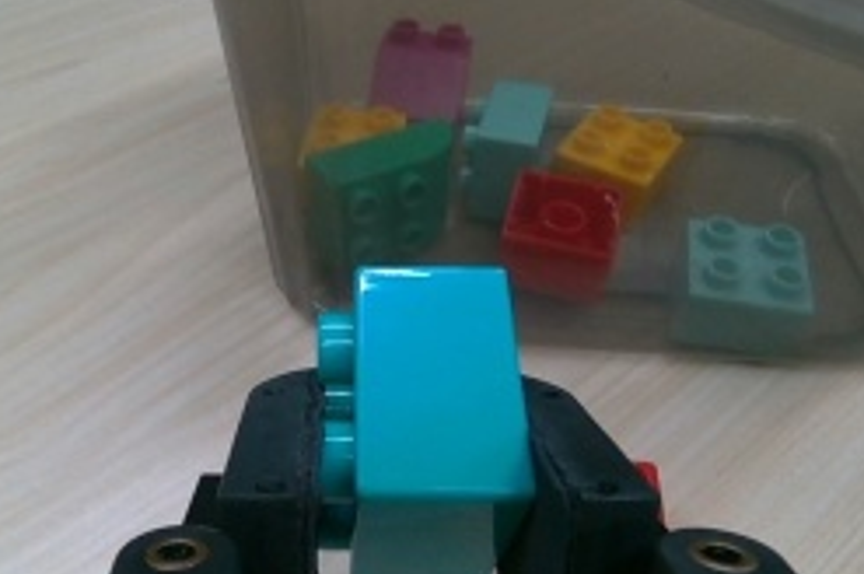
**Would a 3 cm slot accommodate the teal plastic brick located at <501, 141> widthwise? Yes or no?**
Yes.

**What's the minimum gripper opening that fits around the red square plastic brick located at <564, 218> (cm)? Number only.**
2.9

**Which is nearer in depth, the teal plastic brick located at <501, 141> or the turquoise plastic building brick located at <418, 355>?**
turquoise plastic building brick

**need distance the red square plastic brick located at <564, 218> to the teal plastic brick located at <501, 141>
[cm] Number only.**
2.8

